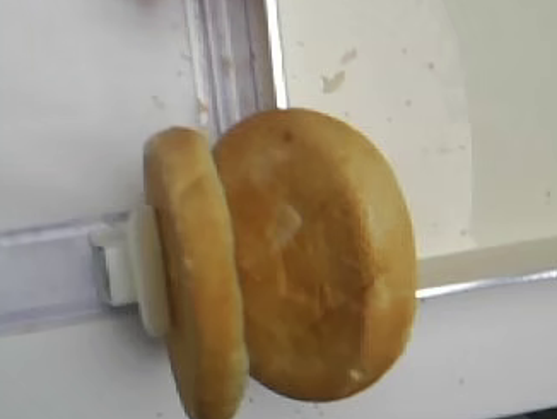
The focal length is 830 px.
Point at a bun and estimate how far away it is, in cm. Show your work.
Position in the image: (318, 209)
Endpoints: (298, 110), (347, 396)
Apparent size = sqrt((347 - 298)^2 + (396 - 110)^2) = 290 px
Physical size: about 8.6 cm
Depth = focal length * physical size / apparent size = 830 * 8.6 / 290 = 24.6 cm
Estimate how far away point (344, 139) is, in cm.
23.3
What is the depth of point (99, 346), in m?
0.30
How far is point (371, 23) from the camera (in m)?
0.31
